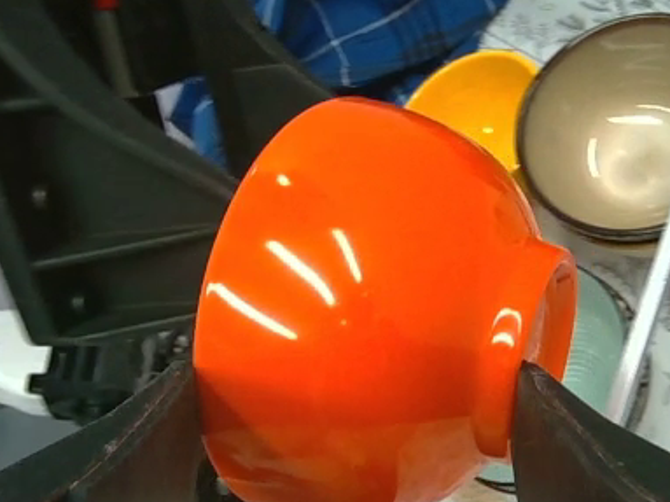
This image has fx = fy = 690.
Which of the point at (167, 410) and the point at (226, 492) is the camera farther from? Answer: The point at (226, 492)
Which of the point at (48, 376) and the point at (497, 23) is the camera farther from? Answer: The point at (497, 23)
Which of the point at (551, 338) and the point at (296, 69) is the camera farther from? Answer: The point at (296, 69)
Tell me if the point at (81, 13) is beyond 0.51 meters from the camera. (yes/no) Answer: No
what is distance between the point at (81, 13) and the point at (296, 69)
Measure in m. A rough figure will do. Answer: About 0.07 meters
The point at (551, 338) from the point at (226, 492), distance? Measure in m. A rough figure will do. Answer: About 0.41 meters
